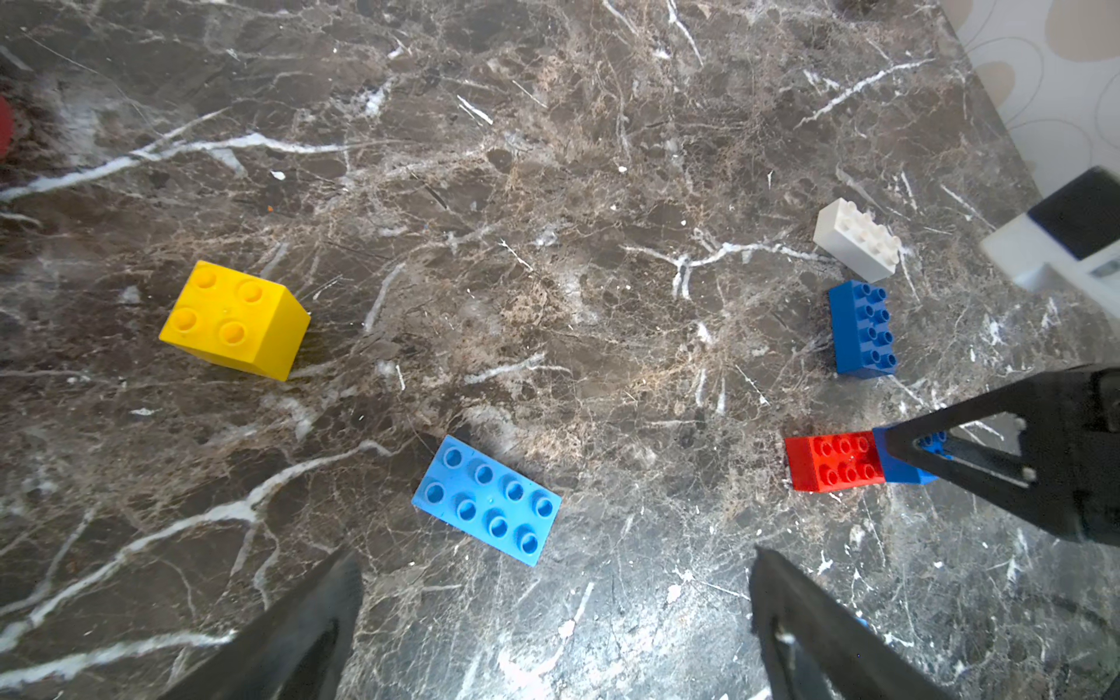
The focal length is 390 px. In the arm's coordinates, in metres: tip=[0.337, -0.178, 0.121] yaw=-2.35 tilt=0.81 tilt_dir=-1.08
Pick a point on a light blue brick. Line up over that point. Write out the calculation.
Light blue brick: at (487, 501)
Where the gripper would land: (497, 528)
Offset right in the picture ~ -0.004 m
Offset up in the picture ~ 0.010 m
Picture right, in the arm's axes = (cos(yaw), sin(yaw)) = (cos(-2.35), sin(-2.35)) = (-0.703, -0.711)
Picture up, in the arm's axes = (-sin(yaw), cos(yaw)) = (0.711, -0.703)
Move = offset right * picture right + offset up * picture up = -0.004 * (-0.703, -0.711) + 0.010 * (0.711, -0.703) = (0.010, -0.004) m
New position = tip + move = (0.337, -0.178) + (0.010, -0.004) = (0.347, -0.182) m
Length of the move = sqrt(0.010**2 + (-0.004)**2) = 0.011 m
Lined up already (within 0.02 m)? 0.011 < 0.02, so yes
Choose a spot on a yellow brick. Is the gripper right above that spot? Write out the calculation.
Yellow brick: at (233, 317)
Where the gripper would land: (497, 528)
Offset right in the picture ~ -0.108 m
Offset up in the picture ~ 0.076 m
Picture right, in the arm's axes = (cos(yaw), sin(yaw)) = (cos(-2.35), sin(-2.35)) = (-0.703, -0.711)
Picture up, in the arm's axes = (-sin(yaw), cos(yaw)) = (0.711, -0.703)
Move = offset right * picture right + offset up * picture up = -0.108 * (-0.703, -0.711) + 0.076 * (0.711, -0.703) = (0.130, 0.023) m
New position = tip + move = (0.337, -0.178) + (0.130, 0.023) = (0.467, -0.155) m
Length of the move = sqrt(0.130**2 + 0.023**2) = 0.132 m
Lined up (within 0.02 m)? 0.132 >= 0.02, so no
